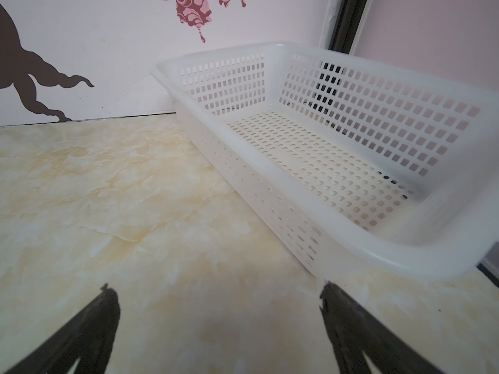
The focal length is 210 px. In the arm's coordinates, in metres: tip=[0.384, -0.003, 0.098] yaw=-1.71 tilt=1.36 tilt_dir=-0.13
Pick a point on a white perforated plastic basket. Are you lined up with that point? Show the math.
White perforated plastic basket: at (375, 159)
Where the gripper would land if it went straight down: (221, 355)
Error right in the picture ≈ 0.215 m
Error up in the picture ≈ 0.198 m
Picture right, in the arm's axes = (cos(yaw), sin(yaw)) = (cos(-1.71), sin(-1.71)) = (-0.139, -0.990)
Picture up, in the arm's axes = (-sin(yaw), cos(yaw)) = (0.990, -0.139)
Move = error right × picture right + error up × picture up = 0.215 × (-0.139, -0.990) + 0.198 × (0.990, -0.139) = (0.166, -0.240) m
Goal = tip + move = (0.384, -0.003) + (0.166, -0.240) = (0.550, -0.243) m
Distance to move = √(0.166² + (-0.240)²) = 0.292 m
Lined up (within 0.02 m)? 0.292 ≥ 0.02, so no
